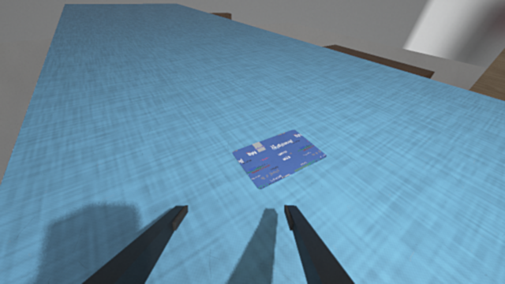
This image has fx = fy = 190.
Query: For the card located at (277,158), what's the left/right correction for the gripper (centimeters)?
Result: Right: 3.6cm
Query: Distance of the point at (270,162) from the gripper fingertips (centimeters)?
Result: About 7.1cm
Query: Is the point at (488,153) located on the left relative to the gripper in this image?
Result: Nope
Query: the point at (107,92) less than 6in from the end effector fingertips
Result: Nope
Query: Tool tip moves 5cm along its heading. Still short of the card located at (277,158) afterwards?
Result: Yep
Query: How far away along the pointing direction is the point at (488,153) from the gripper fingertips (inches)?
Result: About 3.6in
